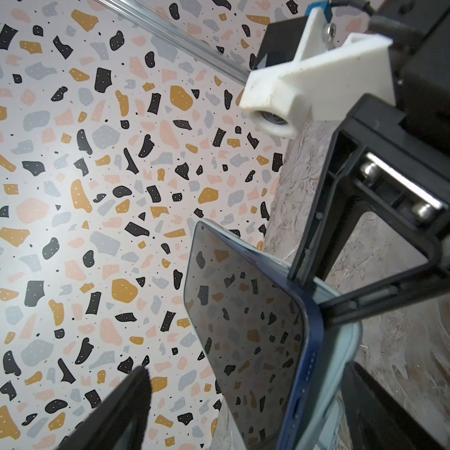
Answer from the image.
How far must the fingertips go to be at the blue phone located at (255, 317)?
2.8 cm
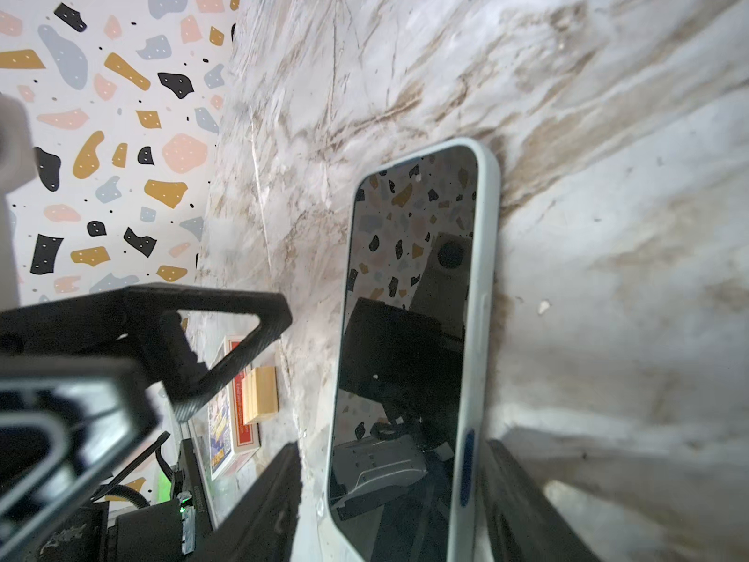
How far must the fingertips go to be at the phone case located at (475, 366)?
3.6 cm
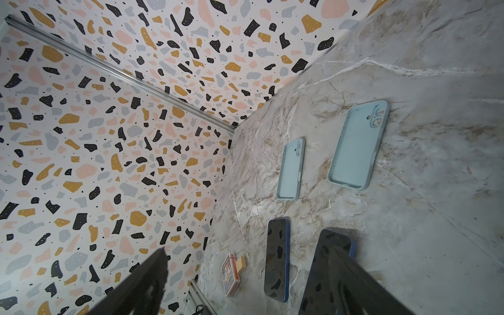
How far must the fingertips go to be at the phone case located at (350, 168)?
28.9 cm
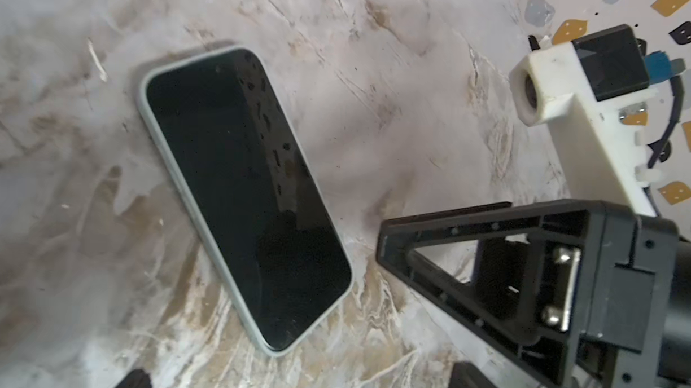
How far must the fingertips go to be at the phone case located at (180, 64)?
15.5 cm
